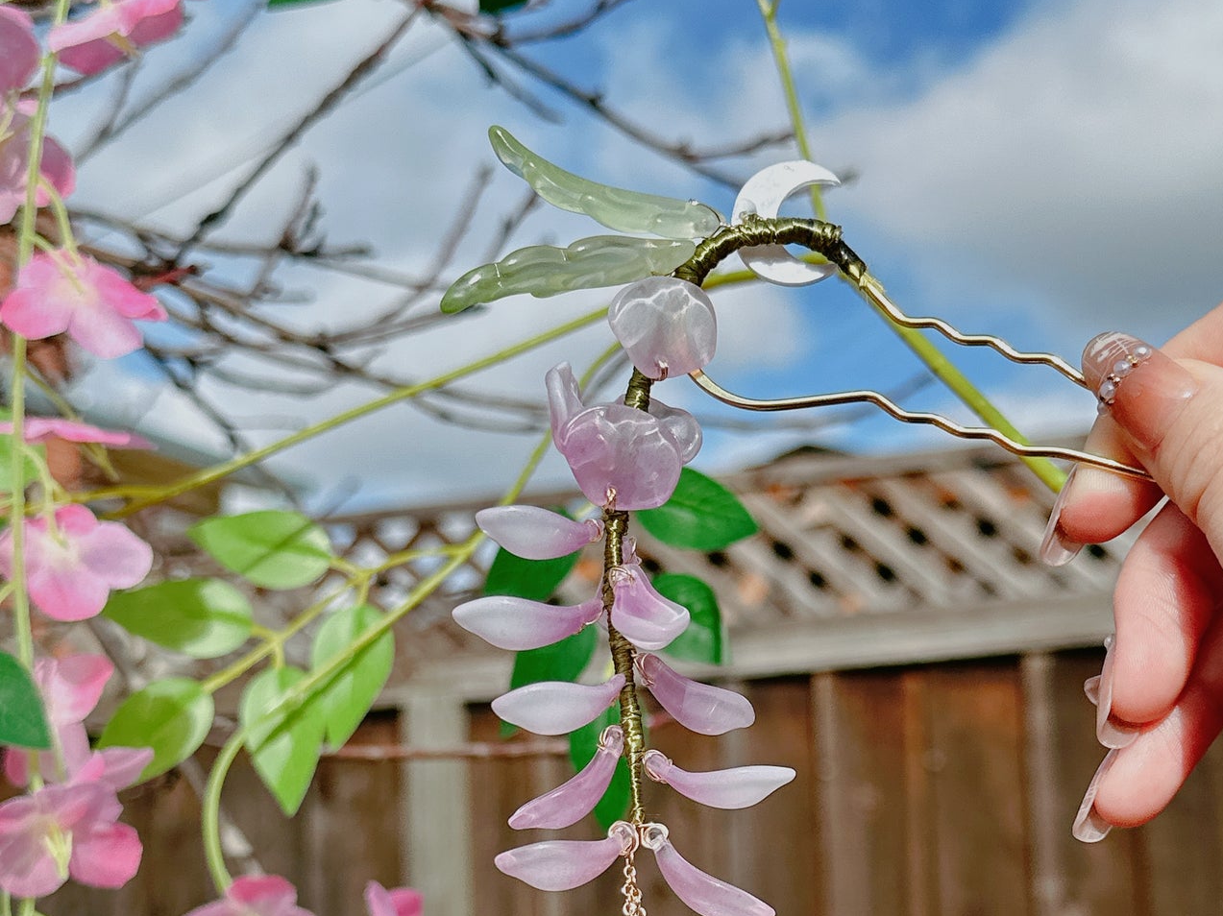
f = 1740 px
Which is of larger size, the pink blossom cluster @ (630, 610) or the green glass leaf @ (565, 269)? the pink blossom cluster
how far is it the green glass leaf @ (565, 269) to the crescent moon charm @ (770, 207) around 46 mm
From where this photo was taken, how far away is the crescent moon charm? around 294 mm
